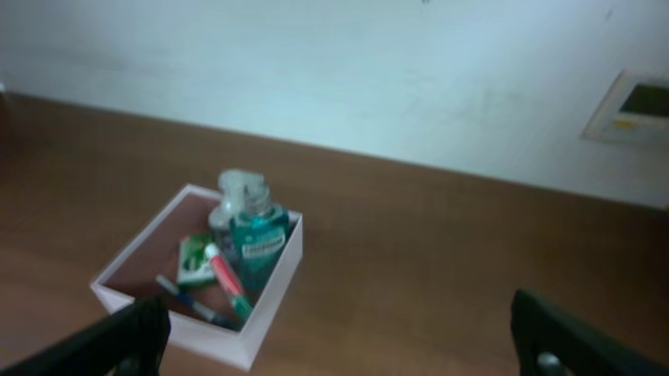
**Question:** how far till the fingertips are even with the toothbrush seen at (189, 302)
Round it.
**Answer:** 29 cm.

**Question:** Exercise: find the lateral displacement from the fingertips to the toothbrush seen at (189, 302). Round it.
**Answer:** Left: 20 cm.

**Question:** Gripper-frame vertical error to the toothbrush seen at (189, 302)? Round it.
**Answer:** Down: 27 cm.

